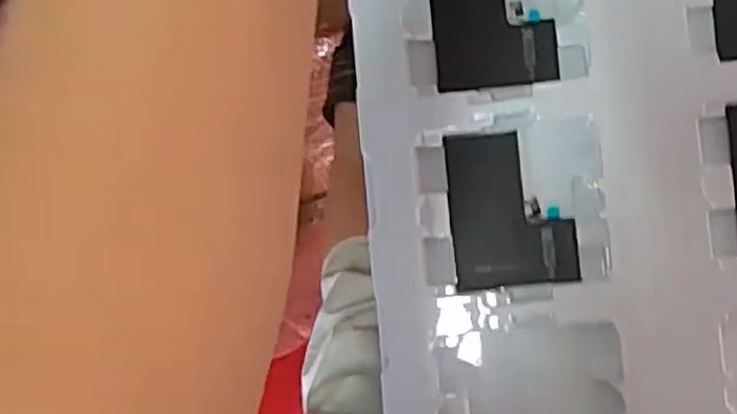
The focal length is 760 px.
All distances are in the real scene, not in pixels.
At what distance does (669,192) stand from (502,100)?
93 millimetres

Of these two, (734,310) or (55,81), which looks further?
(734,310)

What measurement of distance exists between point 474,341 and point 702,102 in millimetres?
160

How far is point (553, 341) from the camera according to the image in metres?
0.357

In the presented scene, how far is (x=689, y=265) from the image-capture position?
0.338m

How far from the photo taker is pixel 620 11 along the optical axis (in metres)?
0.352

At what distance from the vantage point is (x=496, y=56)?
0.372 metres

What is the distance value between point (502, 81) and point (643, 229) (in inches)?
3.96

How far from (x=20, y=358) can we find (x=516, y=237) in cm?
24.7

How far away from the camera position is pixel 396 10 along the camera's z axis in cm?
38.3

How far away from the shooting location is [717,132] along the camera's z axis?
34.2 centimetres

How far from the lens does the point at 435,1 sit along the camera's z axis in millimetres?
380

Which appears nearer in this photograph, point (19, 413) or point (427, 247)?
point (19, 413)

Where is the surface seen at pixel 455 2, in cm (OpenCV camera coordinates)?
(4.5, -10.3, 37.9)

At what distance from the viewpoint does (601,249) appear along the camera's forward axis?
353 millimetres

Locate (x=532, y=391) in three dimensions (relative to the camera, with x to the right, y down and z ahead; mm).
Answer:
(80, 90, 360)

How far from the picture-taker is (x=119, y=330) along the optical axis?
174 millimetres

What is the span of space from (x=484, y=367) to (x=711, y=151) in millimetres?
152

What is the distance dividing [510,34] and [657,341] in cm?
16.6

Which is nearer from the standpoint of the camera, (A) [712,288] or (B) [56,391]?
(B) [56,391]

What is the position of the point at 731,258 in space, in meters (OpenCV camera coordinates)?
(0.172, 0.024, 0.336)
